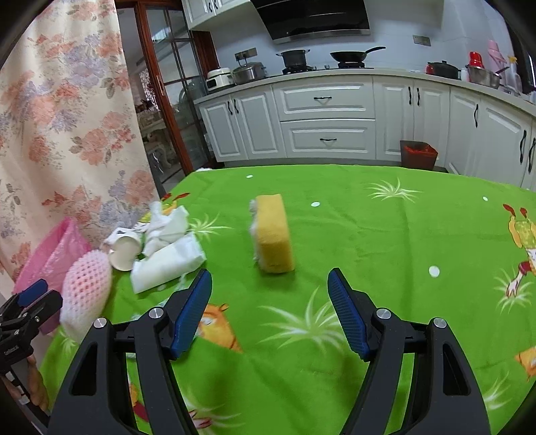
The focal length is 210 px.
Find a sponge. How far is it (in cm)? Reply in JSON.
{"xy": [272, 234], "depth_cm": 15.6}
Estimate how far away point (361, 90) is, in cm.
109.1
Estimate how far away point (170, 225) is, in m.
0.22
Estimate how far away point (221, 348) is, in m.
0.14
